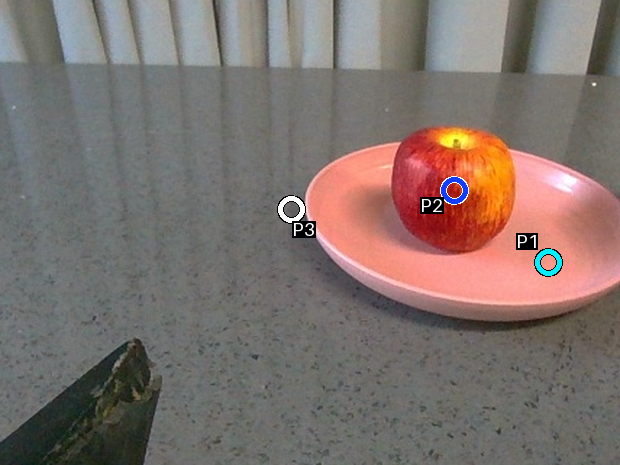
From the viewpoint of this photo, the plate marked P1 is 0.328 meters away.
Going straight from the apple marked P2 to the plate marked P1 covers 0.076 meters.
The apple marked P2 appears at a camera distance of 0.306 meters.
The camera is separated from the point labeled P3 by 0.397 meters.
